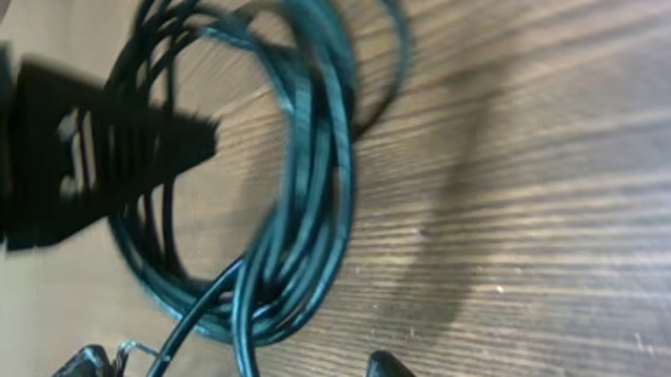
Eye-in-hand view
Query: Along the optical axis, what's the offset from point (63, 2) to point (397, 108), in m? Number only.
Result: -0.666
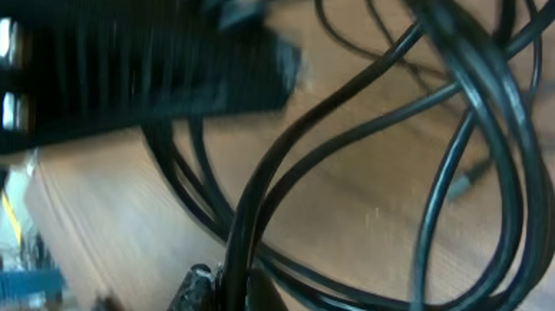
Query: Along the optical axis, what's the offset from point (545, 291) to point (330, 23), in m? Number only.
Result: 0.150
